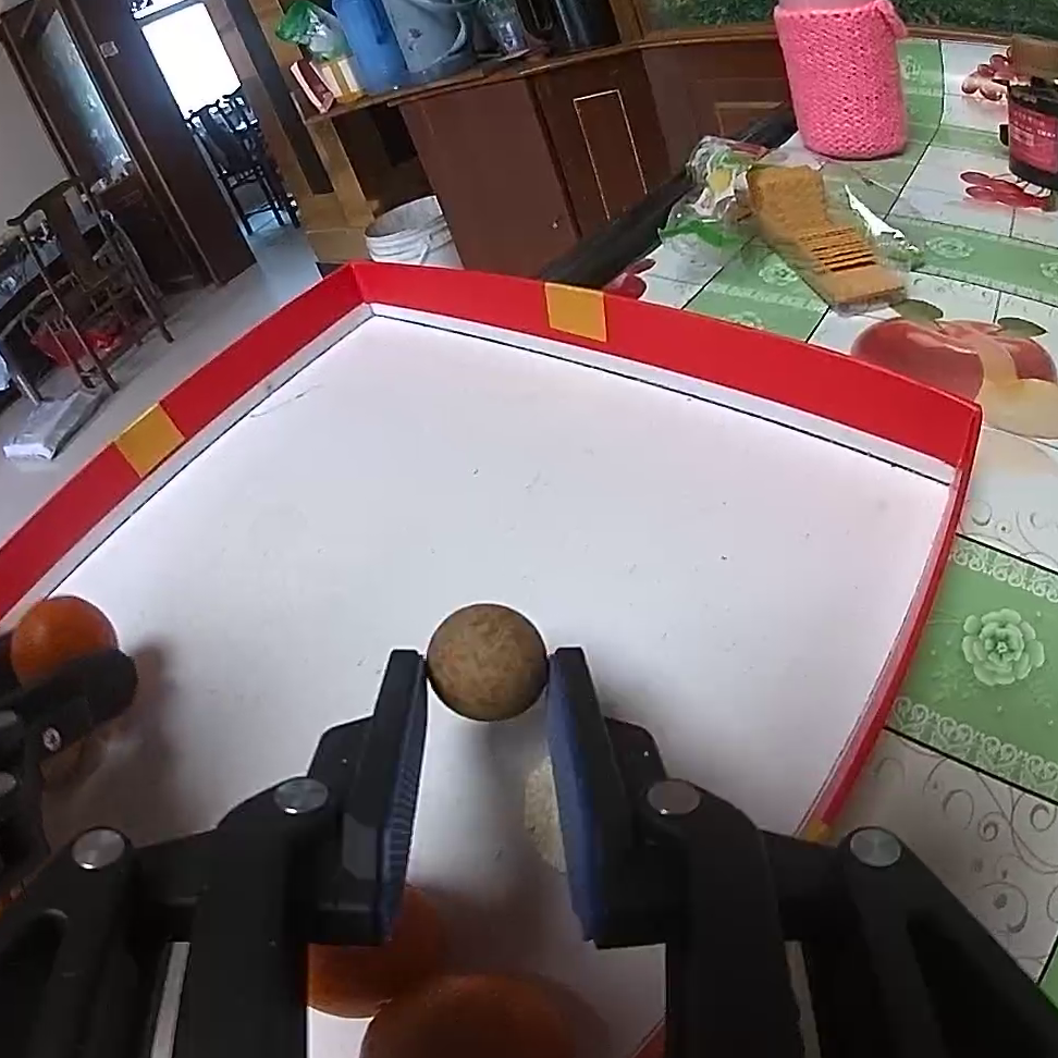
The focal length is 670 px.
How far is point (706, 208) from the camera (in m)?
0.25
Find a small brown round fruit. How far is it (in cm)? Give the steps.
Location: (487, 679)
Opposite edges: (486, 603), (486, 723)
Apparent size = 723 - 603 = 120 px
Actual size ~ 2.1 cm
Distance from the camera = focal length * actual size / apparent size = 670 * 2.1 / 120 = 11.7 cm
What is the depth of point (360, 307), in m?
0.30
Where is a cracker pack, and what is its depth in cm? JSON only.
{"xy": [827, 244], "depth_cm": 23.7}
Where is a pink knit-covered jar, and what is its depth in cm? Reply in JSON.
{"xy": [838, 59], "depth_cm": 28.3}
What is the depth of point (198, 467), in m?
0.25
